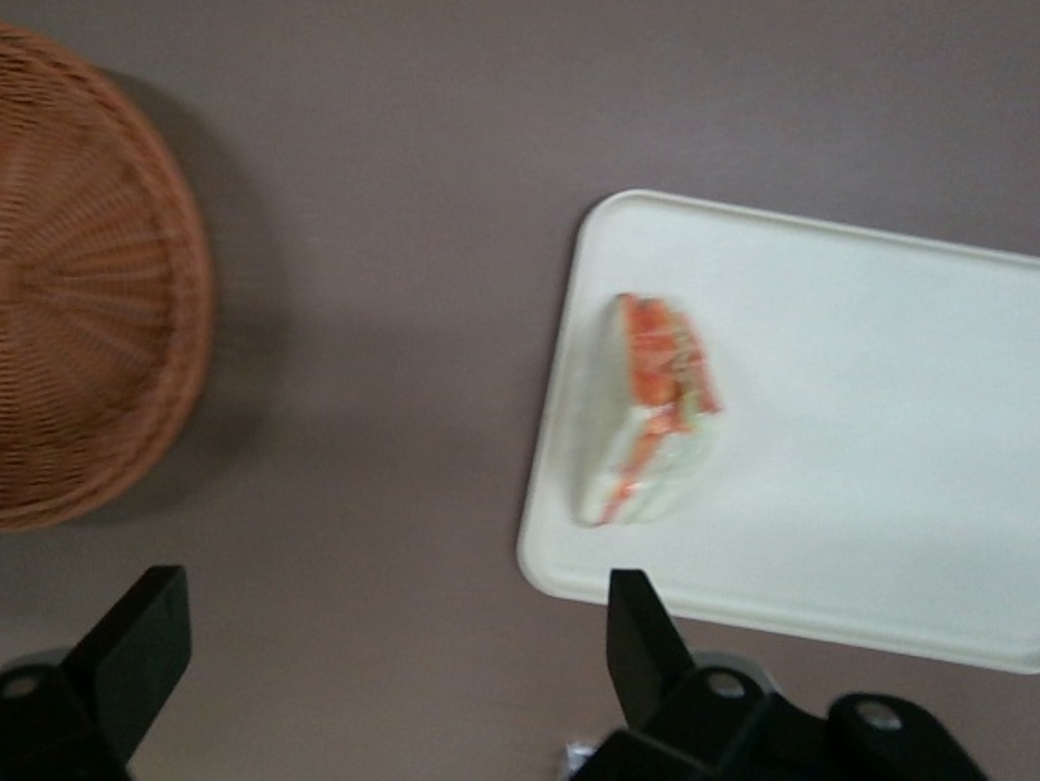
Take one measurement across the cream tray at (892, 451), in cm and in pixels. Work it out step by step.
Actual size ≈ 26.9 cm
Edge pixels: (773, 631), (841, 227)
Apparent size = sqrt((841 - 773)^2 + (631 - 227)^2) = 410 px
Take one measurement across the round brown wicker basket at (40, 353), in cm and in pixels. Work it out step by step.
Actual size ≈ 27.4 cm
Edge pixels: (40, 39), (40, 526)
Apparent size = 526 - 39 = 487 px
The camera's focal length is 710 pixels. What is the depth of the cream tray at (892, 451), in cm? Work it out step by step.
Depth = focal length * actual size / apparent size = 710 * 26.9 / 410 = 46.6 cm
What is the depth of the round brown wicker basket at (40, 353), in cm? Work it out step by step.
Depth = focal length * actual size / apparent size = 710 * 27.4 / 487 = 39.9 cm
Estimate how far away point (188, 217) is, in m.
0.39
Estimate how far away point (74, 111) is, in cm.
40.4
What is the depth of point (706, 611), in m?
0.48
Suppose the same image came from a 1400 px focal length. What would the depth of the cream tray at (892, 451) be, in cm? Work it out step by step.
Depth = focal length * actual size / apparent size = 1400 * 26.9 / 410 = 91.9 cm
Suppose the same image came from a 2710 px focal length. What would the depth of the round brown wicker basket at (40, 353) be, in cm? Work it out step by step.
Depth = focal length * actual size / apparent size = 2710 * 27.4 / 487 = 152.5 cm
